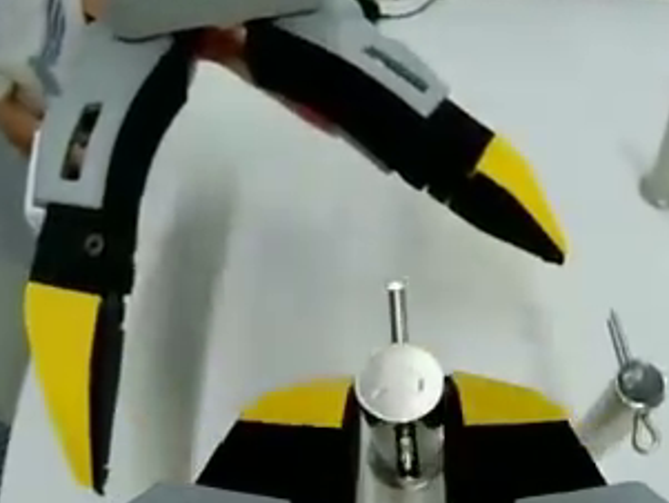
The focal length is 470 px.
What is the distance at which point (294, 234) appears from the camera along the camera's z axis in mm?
219

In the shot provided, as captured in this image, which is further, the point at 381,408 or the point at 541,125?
the point at 541,125

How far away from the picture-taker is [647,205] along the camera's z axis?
0.196 metres

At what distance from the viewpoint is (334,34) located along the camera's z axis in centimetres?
14.9

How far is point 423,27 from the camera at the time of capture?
1.164ft

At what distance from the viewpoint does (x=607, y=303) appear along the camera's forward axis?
167mm

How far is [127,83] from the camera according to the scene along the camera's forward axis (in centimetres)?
12.0

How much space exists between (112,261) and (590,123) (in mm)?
260

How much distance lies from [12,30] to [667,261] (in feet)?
1.035

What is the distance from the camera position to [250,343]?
7.22 inches

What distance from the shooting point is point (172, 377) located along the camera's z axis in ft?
0.581

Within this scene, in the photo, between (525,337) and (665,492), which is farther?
(525,337)

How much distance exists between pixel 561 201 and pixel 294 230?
0.422 feet

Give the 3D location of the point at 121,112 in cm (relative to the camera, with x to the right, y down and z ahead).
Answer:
(-6.0, -3.6, 11.7)

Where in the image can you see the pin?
[401,392]

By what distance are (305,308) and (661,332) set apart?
0.474 feet

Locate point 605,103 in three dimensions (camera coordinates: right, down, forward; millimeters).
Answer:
(174, -90, 255)

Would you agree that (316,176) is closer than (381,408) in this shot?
No
